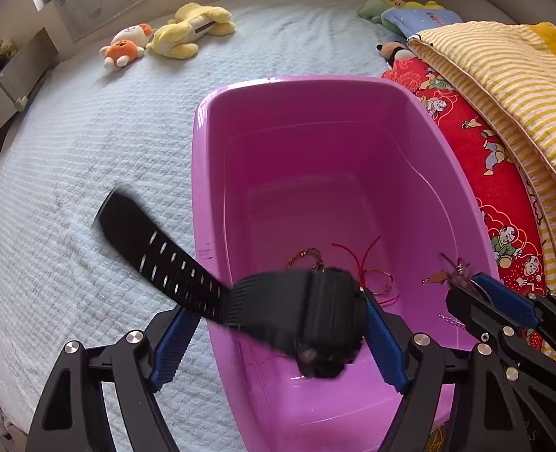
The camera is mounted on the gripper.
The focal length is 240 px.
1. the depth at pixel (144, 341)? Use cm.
Depth: 7.1 centimeters.
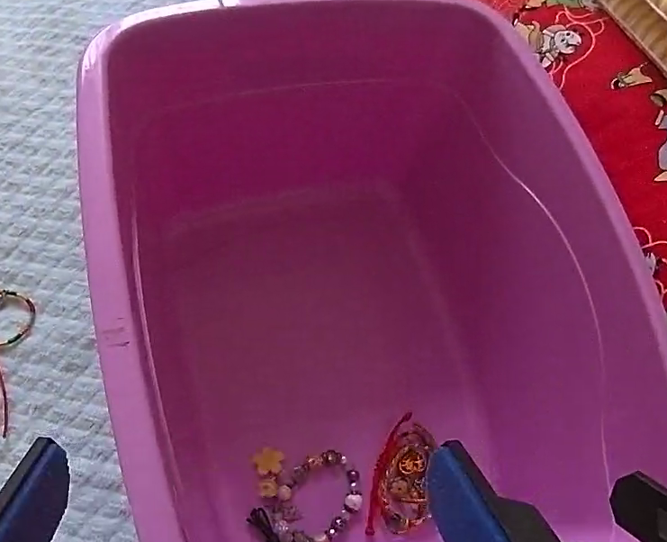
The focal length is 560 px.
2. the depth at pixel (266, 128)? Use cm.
Depth: 35.0 centimeters.
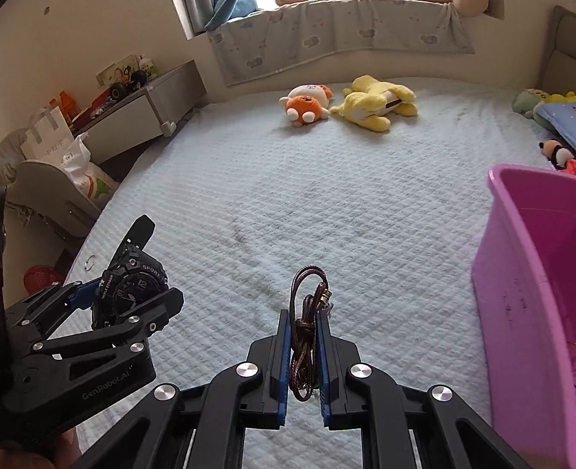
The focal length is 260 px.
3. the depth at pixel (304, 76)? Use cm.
Depth: 101.9 centimeters.
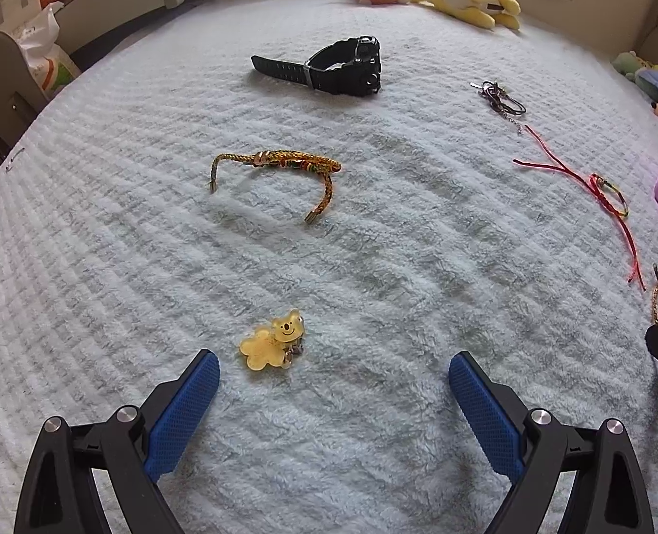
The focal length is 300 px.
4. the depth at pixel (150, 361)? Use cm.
Depth: 11.4 centimeters.
